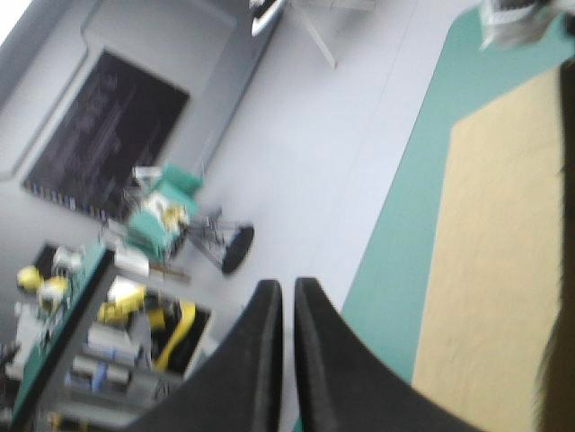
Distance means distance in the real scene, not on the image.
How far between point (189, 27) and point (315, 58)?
1725mm

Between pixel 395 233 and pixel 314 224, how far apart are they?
76.82 inches

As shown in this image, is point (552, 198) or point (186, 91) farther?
point (186, 91)

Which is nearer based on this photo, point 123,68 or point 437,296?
point 437,296

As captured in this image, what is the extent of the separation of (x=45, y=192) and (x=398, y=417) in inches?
185.93

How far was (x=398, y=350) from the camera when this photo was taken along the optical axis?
1.805ft

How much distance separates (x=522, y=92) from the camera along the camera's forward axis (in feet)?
1.663

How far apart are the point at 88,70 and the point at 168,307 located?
2570mm

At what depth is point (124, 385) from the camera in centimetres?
369.9

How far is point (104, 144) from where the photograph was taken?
4404mm

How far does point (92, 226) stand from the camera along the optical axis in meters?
4.339

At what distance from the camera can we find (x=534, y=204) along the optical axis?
0.430m

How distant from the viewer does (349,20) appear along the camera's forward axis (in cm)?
343.1

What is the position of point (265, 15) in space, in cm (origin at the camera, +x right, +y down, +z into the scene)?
(-11.0, -107.6, 269.3)

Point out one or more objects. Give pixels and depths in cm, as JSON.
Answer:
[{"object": "box", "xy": [495, 269], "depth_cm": 43.9}]

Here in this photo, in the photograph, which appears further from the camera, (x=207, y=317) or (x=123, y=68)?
(x=123, y=68)

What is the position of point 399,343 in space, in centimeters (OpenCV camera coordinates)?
(14.3, 18.5, 55.4)

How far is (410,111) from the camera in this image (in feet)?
7.283
